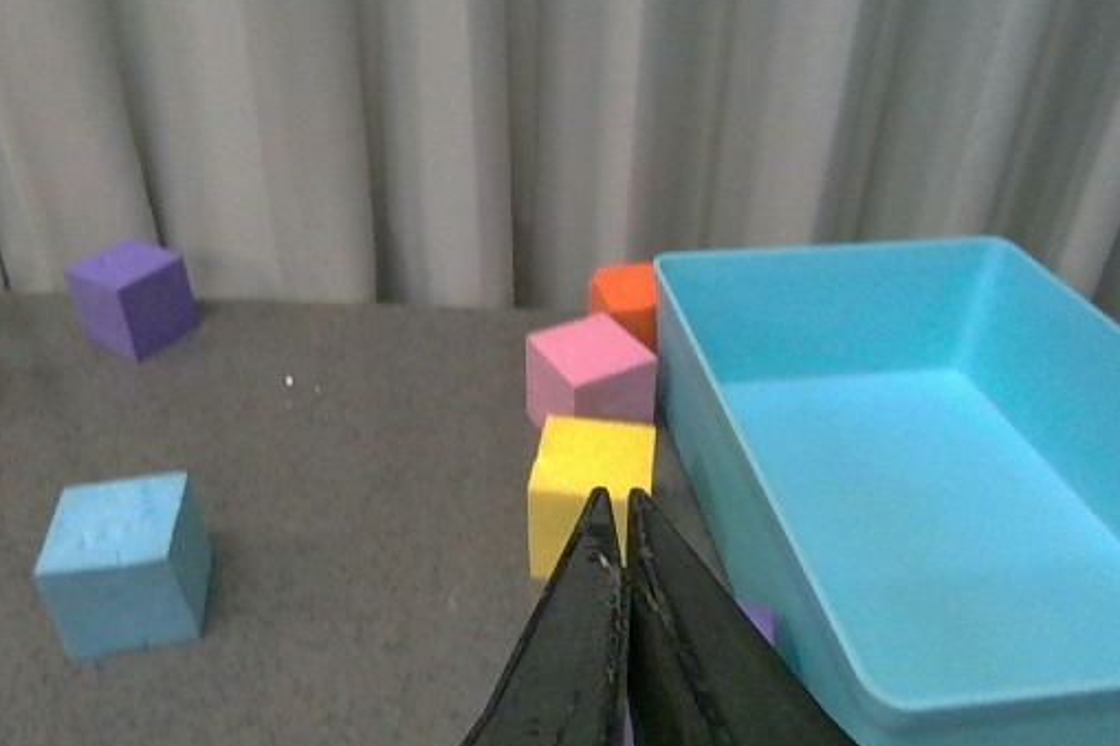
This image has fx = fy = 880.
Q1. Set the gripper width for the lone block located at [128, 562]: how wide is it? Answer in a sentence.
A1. To grasp the lone block located at [128, 562], the gripper must open about 3 inches.

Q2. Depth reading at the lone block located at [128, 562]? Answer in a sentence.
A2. In this image, the depth of the lone block located at [128, 562] is roughly 15 inches.

